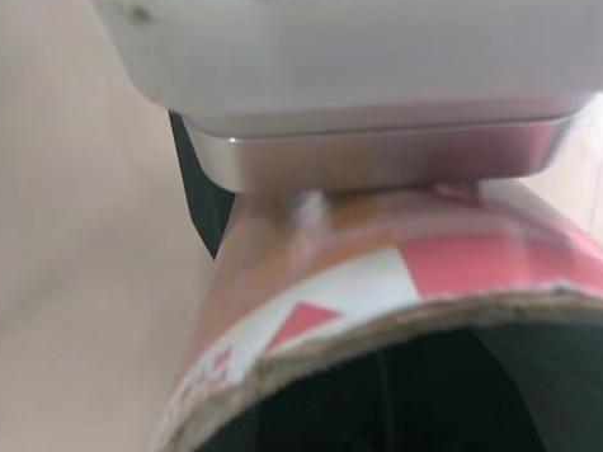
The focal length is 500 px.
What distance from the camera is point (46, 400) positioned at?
0.462ft

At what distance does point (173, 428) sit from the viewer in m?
0.046

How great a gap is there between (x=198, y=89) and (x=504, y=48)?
2.6cm

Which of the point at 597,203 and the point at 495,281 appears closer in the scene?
the point at 495,281

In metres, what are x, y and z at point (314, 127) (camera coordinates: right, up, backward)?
(0.001, 0.010, -0.052)

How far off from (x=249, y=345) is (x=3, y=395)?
0.119 m

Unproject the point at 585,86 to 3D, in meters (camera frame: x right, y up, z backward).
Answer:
(0.026, 0.013, -0.044)

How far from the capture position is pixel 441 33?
0.039m

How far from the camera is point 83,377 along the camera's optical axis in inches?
5.76

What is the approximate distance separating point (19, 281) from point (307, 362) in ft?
0.433

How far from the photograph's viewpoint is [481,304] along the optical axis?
0.038 m

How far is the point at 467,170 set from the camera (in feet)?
0.190

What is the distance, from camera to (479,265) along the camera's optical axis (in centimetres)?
4.8

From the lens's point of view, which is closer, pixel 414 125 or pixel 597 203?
pixel 414 125

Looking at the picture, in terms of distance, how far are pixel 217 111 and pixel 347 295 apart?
0.021 meters

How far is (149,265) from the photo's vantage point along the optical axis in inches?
6.38

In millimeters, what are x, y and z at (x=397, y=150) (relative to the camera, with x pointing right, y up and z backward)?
(11, 8, -55)

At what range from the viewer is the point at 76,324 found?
0.488ft
